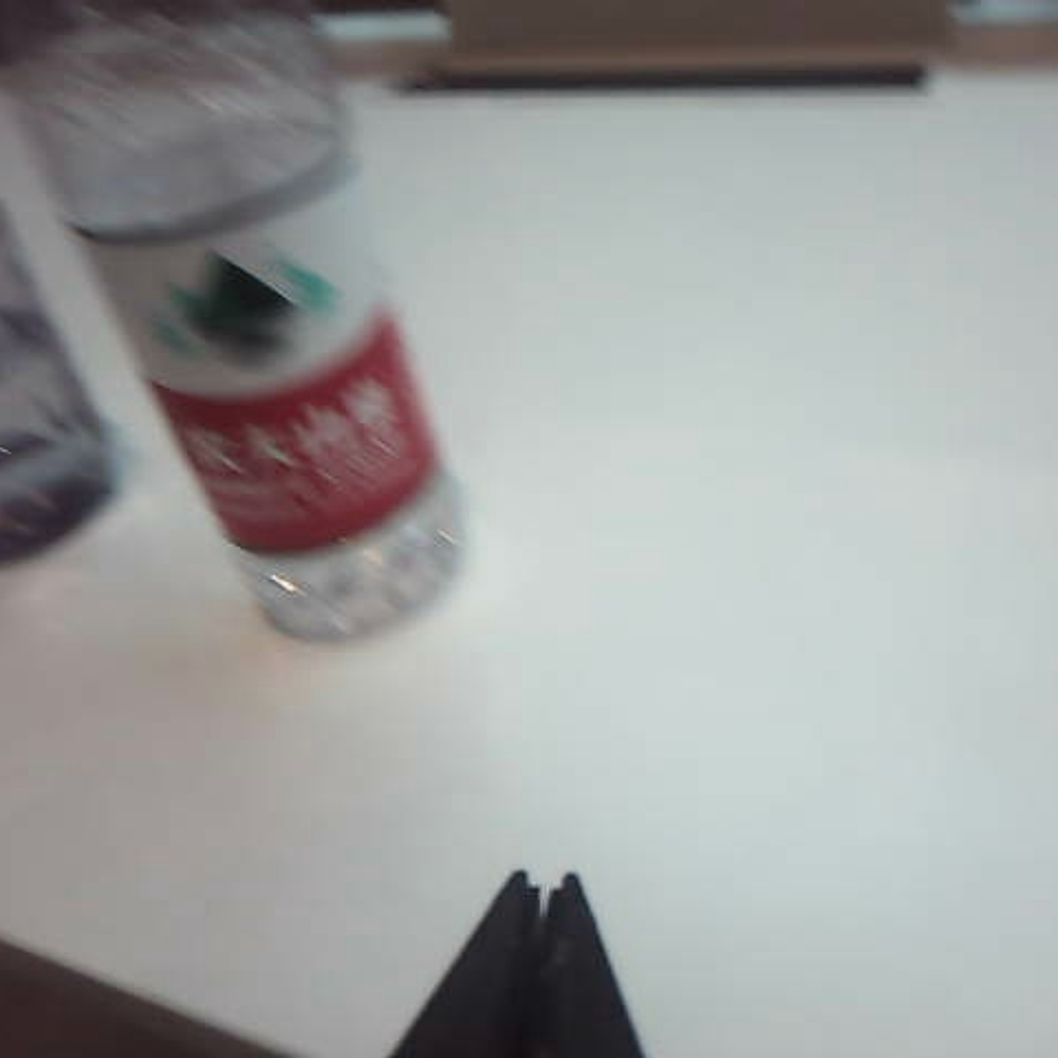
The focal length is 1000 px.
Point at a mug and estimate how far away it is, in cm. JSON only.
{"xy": [1, 397], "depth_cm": 30.8}
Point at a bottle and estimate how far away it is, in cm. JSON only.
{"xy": [287, 397], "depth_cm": 21.7}
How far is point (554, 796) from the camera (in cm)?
23.2
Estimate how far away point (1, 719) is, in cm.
27.6
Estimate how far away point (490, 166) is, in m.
0.572
